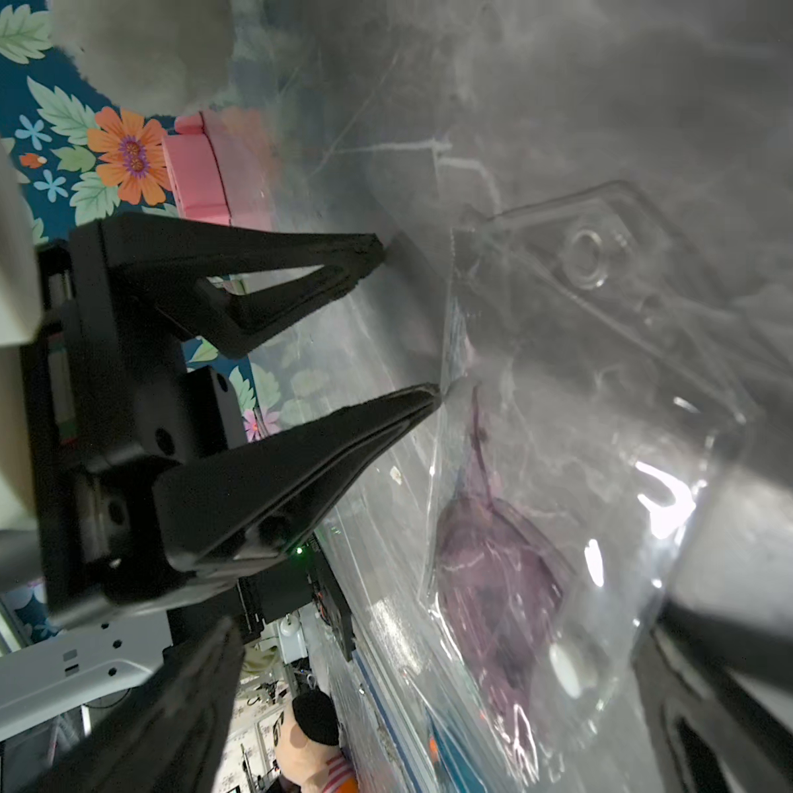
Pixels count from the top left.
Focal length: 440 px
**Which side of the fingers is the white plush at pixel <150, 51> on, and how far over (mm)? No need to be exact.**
117mm left

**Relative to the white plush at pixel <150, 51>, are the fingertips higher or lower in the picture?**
lower

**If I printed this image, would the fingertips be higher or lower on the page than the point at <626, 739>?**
higher

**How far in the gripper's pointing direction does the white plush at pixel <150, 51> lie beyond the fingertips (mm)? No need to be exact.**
157mm

